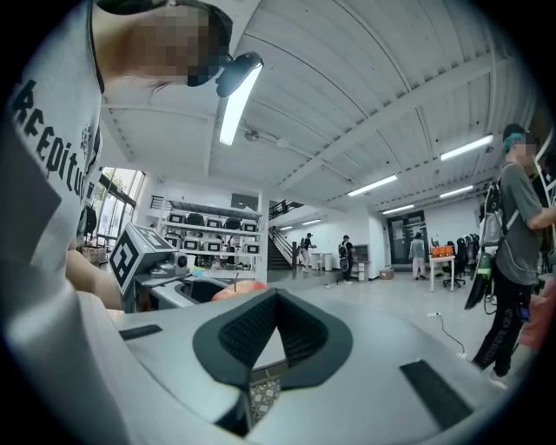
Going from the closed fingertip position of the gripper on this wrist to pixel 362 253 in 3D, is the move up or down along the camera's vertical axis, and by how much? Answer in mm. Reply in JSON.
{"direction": "down", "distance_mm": 1077}

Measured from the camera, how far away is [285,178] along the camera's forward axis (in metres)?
3.177

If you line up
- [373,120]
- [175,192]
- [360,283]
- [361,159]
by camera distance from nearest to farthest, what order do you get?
[373,120], [361,159], [360,283], [175,192]

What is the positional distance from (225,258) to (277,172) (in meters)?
4.924

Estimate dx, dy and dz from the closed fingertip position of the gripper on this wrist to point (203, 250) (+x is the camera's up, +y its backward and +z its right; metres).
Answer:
(-0.493, -2.006, -1.318)

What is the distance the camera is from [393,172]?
2.425 m

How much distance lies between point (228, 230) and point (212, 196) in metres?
5.838

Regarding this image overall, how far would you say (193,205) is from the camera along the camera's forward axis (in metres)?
2.192

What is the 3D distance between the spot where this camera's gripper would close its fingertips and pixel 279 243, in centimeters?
584.7

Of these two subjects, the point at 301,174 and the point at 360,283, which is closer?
the point at 301,174

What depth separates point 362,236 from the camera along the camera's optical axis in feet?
13.300

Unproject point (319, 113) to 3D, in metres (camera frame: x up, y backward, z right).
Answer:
(1.468, -1.452, 0.567)

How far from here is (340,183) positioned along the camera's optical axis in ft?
10.620

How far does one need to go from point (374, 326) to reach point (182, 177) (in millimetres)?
4410

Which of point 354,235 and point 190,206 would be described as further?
point 354,235

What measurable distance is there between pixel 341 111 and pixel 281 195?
244.4 centimetres

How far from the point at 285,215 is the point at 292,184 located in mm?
2853

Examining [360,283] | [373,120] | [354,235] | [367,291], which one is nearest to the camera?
[373,120]

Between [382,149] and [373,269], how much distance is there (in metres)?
3.688

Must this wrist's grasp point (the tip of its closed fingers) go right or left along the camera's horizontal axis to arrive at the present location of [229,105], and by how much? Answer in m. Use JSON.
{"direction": "left", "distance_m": 0.503}

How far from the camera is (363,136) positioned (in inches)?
58.20

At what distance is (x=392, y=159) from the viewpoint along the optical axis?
2.036 meters

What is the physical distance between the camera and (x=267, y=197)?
3.324 m

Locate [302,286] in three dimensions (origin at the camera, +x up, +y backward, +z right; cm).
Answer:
(-183.7, -335.3, 68.7)

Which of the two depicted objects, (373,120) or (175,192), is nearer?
(373,120)

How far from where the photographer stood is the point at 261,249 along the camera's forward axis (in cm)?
293.8

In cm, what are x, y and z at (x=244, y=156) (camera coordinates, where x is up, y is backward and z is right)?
(126.1, -240.4, -66.5)
